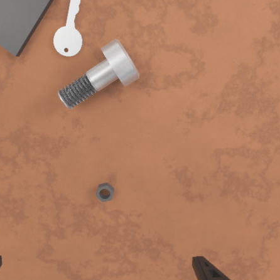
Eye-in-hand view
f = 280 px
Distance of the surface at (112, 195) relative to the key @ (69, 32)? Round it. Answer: Roughly 16 centimeters in a straight line.
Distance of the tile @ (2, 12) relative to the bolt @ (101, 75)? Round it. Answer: Roughly 10 centimeters in a straight line.
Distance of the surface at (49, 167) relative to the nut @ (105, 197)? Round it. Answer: Roughly 6 centimeters in a straight line.
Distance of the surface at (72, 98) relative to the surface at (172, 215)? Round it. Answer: Roughly 16 centimeters in a straight line.
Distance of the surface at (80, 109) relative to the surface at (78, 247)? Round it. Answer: Roughly 15 centimeters in a straight line.
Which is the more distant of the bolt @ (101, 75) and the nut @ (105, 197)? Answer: The nut, by depth.
